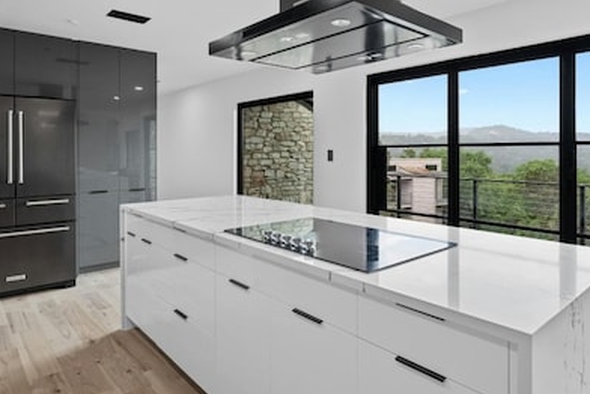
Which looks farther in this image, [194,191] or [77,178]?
[194,191]

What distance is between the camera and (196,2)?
3287 mm

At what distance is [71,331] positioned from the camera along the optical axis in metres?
3.33

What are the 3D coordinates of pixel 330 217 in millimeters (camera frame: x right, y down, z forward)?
(213, 109, 2561)

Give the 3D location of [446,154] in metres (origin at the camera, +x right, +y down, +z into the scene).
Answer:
(1.34, -0.38, 3.75)

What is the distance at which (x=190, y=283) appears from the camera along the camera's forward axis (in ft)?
7.76

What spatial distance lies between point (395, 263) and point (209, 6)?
275cm

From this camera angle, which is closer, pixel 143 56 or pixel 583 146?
pixel 583 146

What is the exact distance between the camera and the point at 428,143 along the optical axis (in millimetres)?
3885

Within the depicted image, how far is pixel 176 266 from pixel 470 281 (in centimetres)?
166

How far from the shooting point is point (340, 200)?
15.0 feet

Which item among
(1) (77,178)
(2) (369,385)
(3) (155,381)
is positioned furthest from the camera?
(1) (77,178)

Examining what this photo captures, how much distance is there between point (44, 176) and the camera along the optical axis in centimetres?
419

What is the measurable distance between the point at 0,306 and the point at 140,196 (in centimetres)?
152

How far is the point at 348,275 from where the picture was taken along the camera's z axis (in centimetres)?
138

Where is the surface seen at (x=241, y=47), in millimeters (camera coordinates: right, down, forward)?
(-250, -718, 2061)

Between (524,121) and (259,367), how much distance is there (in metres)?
2.61

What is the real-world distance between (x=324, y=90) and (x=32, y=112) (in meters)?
2.74

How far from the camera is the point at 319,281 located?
151 centimetres

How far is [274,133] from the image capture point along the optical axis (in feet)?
22.1

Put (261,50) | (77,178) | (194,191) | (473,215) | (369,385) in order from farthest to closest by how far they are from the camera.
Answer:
(194,191)
(77,178)
(473,215)
(261,50)
(369,385)

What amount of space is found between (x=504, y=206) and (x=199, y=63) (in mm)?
4063

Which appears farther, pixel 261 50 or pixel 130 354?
pixel 130 354
